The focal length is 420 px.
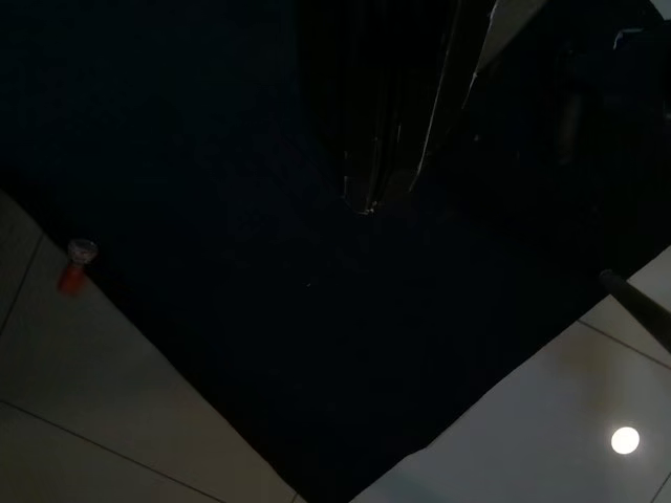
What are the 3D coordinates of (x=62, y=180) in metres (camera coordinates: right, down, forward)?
(-0.418, -0.113, 0.634)

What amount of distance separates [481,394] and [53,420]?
28.89 inches

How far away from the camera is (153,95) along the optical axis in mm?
626

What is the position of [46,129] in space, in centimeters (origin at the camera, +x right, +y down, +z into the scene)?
(-43.6, -19.0, 62.6)

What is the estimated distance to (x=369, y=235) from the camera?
66.4 cm

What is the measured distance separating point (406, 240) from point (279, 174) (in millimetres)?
228

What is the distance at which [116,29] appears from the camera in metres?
0.616

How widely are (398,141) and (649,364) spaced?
0.873m

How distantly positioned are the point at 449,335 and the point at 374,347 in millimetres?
126

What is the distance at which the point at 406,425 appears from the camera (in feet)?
2.289

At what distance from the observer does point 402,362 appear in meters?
0.680

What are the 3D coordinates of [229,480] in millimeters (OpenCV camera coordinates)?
(-179, 392, 705)

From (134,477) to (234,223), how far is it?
1.572 feet

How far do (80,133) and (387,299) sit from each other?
54.3 cm

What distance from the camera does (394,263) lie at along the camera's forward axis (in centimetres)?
66.9

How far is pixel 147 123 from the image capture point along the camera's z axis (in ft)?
2.067

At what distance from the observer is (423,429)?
0.706m

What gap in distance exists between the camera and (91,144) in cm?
63.0
